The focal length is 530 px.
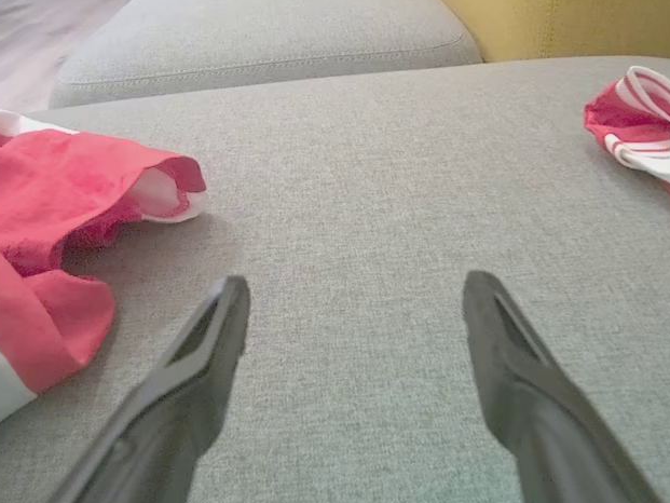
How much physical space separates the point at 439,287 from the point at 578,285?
2.26 inches

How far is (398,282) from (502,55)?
0.543 meters

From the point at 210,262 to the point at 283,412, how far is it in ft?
0.280

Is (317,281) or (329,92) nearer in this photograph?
(317,281)

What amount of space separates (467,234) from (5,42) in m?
2.716

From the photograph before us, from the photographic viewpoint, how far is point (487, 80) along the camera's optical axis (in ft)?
1.334

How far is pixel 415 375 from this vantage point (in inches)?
7.52

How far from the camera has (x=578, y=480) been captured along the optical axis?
0.216 feet

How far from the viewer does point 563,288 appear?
0.217 m

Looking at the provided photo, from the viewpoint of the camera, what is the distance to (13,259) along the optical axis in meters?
0.206

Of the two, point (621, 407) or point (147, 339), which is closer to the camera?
point (621, 407)

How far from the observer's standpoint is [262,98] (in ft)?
1.347

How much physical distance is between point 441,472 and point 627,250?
13.5 cm

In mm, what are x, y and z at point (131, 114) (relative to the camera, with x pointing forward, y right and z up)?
(402, -153, 103)

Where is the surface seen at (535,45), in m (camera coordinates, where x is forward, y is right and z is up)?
(0.607, 0.233, 0.239)

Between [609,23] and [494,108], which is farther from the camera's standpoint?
[609,23]

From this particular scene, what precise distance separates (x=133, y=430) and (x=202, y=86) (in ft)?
2.120

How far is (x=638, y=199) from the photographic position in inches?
10.22

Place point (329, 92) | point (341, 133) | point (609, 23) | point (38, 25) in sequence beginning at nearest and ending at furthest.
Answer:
point (341, 133)
point (329, 92)
point (609, 23)
point (38, 25)

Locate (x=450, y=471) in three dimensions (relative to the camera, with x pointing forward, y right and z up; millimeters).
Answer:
(167, 36, -69)

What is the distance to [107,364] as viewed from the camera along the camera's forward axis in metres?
0.203

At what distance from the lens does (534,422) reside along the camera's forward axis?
7.6cm

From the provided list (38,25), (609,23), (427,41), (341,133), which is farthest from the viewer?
(38,25)
